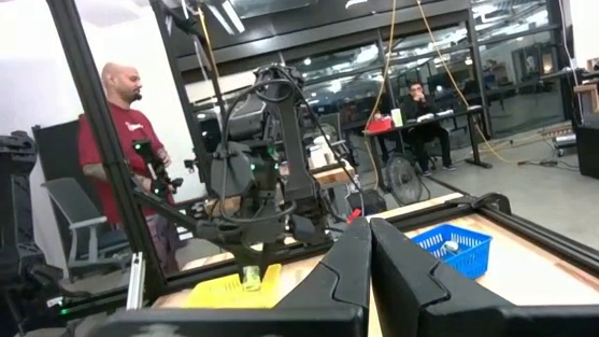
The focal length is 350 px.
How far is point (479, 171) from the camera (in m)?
4.38
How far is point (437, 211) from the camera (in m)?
0.83
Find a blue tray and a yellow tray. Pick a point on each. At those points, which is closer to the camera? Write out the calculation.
Blue tray: pixel (467, 261), depth ~ 51.7 cm
Yellow tray: pixel (218, 293), depth ~ 61.3 cm
Comparison: 51.7 < 61.3
Closer: blue tray
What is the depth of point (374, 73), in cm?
430.3
